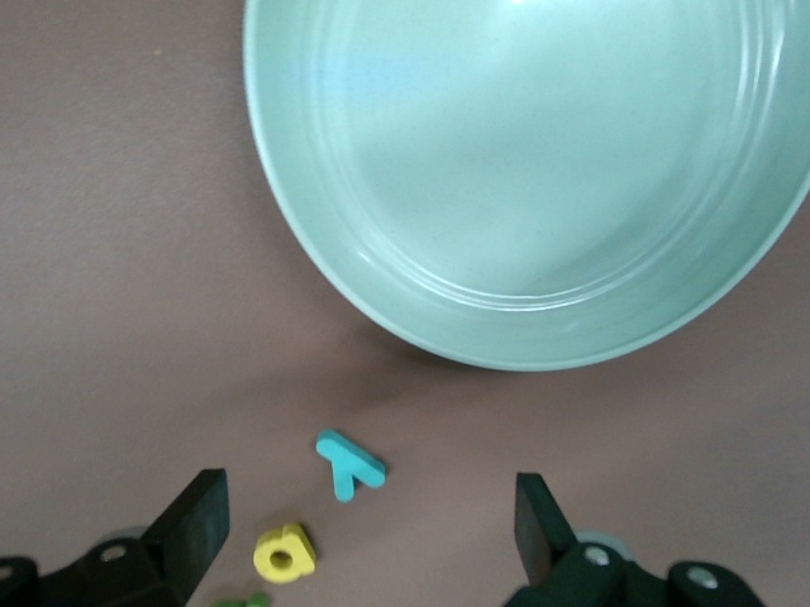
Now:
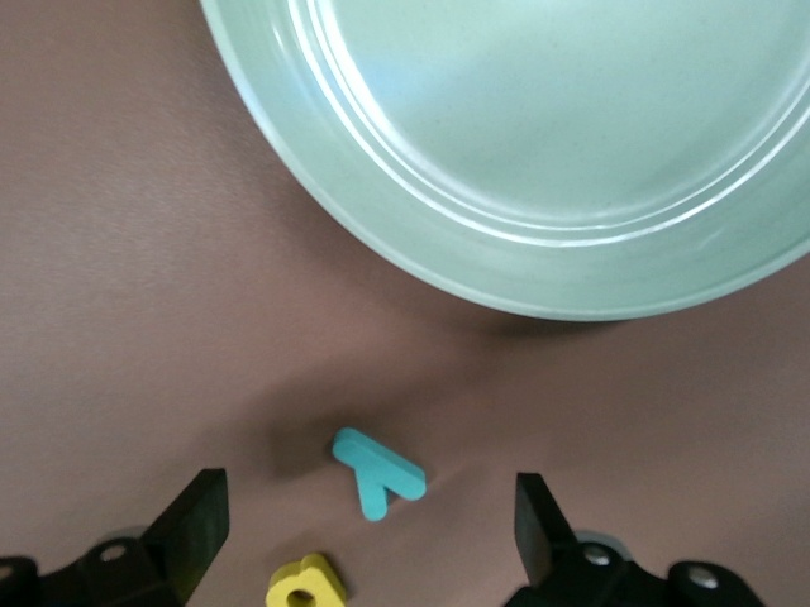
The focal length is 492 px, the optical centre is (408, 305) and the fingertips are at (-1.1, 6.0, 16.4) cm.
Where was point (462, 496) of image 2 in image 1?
[412, 487]
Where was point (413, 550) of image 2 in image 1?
[371, 526]
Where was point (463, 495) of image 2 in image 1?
[413, 486]
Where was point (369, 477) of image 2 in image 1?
[342, 468]
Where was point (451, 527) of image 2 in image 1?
[402, 510]
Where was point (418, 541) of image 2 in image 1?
[376, 519]
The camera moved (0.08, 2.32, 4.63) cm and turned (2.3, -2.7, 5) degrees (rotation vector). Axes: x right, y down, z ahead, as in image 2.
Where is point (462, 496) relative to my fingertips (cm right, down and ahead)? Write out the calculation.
Same point in image 1: (412, 487)
Lens distortion: small
Without the rotation = (412, 487) rotated by (-2.3, 2.7, -5) degrees = (452, 508)
Disparity in y = 508 − 496 = 12 px
Pixels from centre = 508 − 305 = 203 px
Depth = (focal length × move down − pixels from centre × move ahead) / disparity = (492 × 2.32 − 203 × 4.63) / 12 = (1141.44 − 939.89) / 12 = 201.55 / 12 = 16.8 cm
Right of the camera = (x − centre x) × depth / focal length = (462 − 408) × 16.8 / 492 = 1.8 cm
Down from the camera = (y − centre y) × depth / focal length = (496 − 305) × 16.8 / 492 = 6.5 cm
From the fingertips = (right, down, depth) − fingertips = (1.8, 6.5, 16.8) − (-1.1, 6.0, 16.4) = (2.9, 0.5, 0.4) cm
Would the fingertips close on that exact spot? maybe
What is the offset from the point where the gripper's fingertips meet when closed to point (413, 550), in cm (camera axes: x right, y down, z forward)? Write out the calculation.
Same point in image 1: (371, 526)
Lens distortion: small
Without the rotation = (371, 526) rotated by (-2.3, 2.7, -5) degrees = (414, 551)
Disparity in x = 414 − 413 = 1 px, too small to triangulate
Depth by eye ≈ 17.8 cm
Right of the camera = (x − centre x) × depth / focal length = (413 − 408) × 17.8 / 492 = 0.2 cm
Down from the camera = (y − centre y) × depth / focal length = (550 − 305) × 17.8 / 492 = 8.9 cm
From the fingertips = (right, down, depth) − fingertips = (0.2, 8.9, 17.8) − (-1.1, 6.0, 16.4) = (1.3, 2.9, 1.4) cm
Would the fingertips close on that exact spot? no
